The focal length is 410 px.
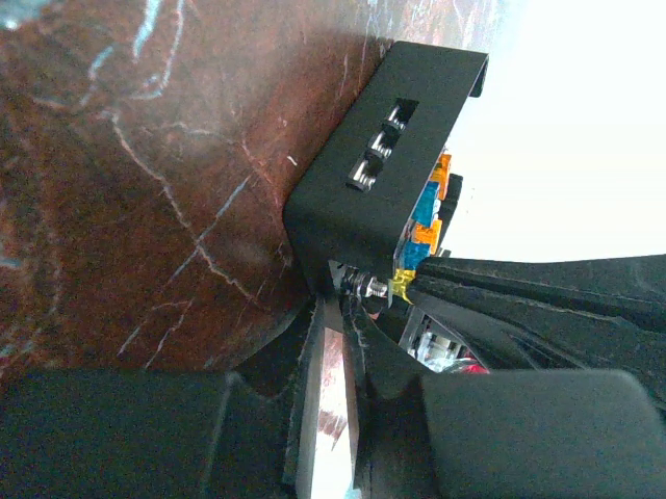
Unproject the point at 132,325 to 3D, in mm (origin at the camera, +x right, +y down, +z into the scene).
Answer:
(-36, 13, 72)

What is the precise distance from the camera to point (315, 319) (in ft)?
0.40

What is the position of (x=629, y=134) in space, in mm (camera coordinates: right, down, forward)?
(430, -170, 588)

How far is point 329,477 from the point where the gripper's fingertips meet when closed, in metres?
0.22

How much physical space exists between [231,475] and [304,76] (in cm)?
8.5

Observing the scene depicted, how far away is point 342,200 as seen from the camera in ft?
0.34

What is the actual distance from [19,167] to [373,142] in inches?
3.34

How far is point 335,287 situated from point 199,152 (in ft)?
0.22

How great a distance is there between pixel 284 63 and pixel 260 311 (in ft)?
0.21

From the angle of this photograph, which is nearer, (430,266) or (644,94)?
(430,266)

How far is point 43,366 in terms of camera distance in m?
0.06

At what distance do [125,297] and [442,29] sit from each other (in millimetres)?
192

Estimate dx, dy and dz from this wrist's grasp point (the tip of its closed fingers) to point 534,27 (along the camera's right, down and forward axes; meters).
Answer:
(0.287, -0.331, 0.416)

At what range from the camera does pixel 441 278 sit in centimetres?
13.8

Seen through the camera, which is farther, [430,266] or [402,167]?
[430,266]

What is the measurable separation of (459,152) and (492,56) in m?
0.09

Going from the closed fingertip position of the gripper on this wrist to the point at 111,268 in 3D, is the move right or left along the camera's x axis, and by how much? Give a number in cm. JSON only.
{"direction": "left", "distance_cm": 2.9}

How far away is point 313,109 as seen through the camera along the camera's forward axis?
0.348 feet

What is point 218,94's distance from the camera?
2.86 inches

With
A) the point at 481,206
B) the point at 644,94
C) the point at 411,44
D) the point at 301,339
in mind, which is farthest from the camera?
the point at 481,206

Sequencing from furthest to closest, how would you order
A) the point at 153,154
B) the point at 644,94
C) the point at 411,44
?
the point at 644,94 → the point at 411,44 → the point at 153,154

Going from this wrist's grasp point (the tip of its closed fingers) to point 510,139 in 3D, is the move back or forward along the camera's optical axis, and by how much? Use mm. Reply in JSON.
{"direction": "forward", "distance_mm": 505}

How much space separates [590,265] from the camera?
0.370 ft

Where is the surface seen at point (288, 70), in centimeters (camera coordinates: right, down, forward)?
(-1.0, -4.0, 9.0)

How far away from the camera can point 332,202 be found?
10.5 centimetres

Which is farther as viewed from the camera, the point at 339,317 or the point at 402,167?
the point at 339,317

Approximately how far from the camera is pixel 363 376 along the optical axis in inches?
3.02
